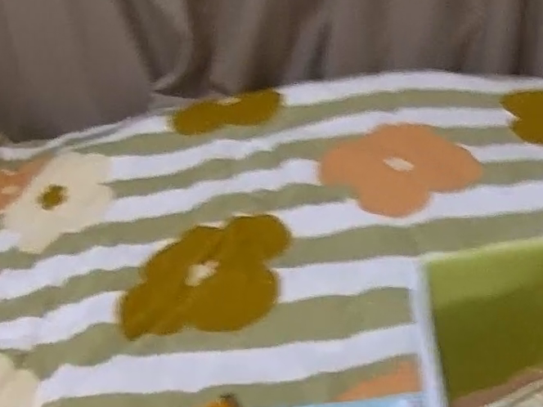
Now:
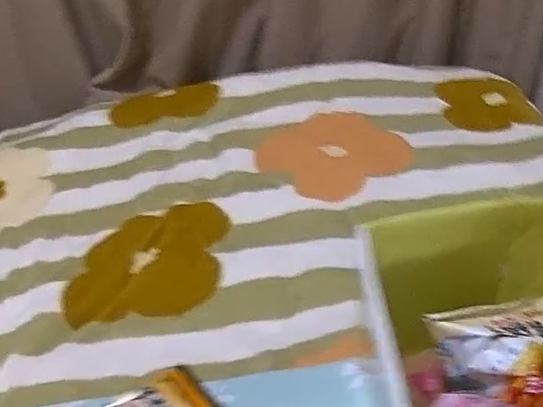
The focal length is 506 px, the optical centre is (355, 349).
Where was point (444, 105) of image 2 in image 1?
[512, 118]
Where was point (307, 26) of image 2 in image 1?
[372, 33]
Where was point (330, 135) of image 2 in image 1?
[396, 147]
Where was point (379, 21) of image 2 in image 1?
[444, 29]
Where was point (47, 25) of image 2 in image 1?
[107, 30]
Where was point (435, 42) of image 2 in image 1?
[502, 51]
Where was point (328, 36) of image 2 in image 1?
[393, 43]
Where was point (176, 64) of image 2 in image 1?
[238, 70]
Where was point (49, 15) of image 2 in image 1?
[108, 21]
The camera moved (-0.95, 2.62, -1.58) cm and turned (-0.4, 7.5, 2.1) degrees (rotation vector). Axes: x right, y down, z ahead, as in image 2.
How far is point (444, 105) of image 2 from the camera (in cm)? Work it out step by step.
Same point in image 1: (512, 118)
Lens distortion: too large to triangulate
Estimated depth ≈ 101.4 cm
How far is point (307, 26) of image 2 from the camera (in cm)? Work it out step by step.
Same point in image 1: (372, 33)
Lens distortion: too large to triangulate
Estimated depth ≈ 112.0 cm
